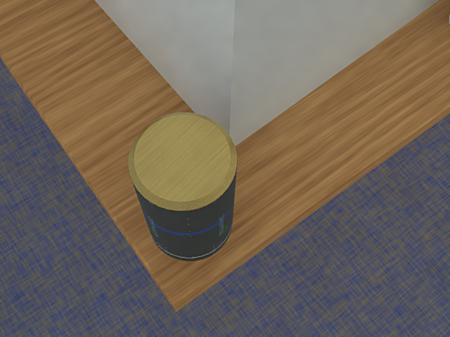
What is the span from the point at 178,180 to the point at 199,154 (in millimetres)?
21

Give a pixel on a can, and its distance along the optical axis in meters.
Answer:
(185,183), 0.334 meters

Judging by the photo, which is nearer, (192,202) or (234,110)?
(192,202)

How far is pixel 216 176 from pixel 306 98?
19.3 centimetres

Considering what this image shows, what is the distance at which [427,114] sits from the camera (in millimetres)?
495

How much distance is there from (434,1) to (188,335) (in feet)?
2.439

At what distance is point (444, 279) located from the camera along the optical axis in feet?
3.609

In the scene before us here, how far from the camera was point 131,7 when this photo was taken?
46.2 centimetres

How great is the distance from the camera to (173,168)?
338 mm

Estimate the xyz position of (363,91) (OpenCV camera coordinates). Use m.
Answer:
(0.123, -0.068, 0.504)

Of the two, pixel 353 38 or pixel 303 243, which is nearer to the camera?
pixel 353 38

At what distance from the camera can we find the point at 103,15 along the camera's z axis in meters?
0.535

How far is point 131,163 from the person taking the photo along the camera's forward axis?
341 millimetres

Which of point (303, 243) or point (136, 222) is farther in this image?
point (303, 243)

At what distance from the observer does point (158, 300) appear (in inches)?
42.39

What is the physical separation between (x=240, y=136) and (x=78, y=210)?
2.470ft

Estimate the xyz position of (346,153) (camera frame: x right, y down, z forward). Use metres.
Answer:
(0.103, -0.013, 0.479)

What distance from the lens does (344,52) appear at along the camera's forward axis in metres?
0.484
